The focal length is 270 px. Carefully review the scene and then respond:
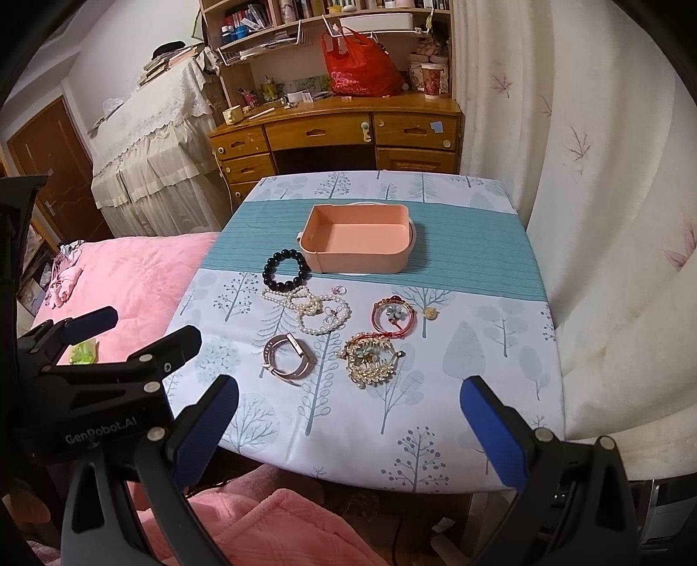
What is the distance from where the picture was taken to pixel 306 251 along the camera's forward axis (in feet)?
1.349

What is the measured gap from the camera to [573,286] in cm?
28.5

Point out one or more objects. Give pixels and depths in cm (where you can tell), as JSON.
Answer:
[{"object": "small yellow charm", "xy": [431, 312], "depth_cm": 37.2}, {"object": "gold hair comb", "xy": [370, 359], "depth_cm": 34.7}, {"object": "peach tray", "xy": [362, 264], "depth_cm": 41.6}, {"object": "black bead bracelet", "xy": [285, 271]}, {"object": "pink watch band", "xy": [288, 359]}, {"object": "white pearl necklace", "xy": [312, 309]}]

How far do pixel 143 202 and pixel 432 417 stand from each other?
6.546ft

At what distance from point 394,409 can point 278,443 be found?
15.2 cm

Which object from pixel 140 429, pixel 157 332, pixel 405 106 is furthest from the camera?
pixel 405 106

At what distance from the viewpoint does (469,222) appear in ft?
1.570

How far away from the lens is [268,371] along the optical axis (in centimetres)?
35.6

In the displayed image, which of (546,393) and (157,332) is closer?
(546,393)

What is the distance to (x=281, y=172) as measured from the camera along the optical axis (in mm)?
1210

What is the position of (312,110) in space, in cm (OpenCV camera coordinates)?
(-15.8, -80.4, 91.7)

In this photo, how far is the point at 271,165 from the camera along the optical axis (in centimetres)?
116.0

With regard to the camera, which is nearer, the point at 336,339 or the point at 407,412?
the point at 407,412

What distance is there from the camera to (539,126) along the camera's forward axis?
34.0cm

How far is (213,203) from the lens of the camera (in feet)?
4.373

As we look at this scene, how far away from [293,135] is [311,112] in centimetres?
14.6

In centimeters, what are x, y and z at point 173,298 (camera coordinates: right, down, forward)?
(-52.2, -0.4, 66.5)

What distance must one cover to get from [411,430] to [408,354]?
0.335 feet
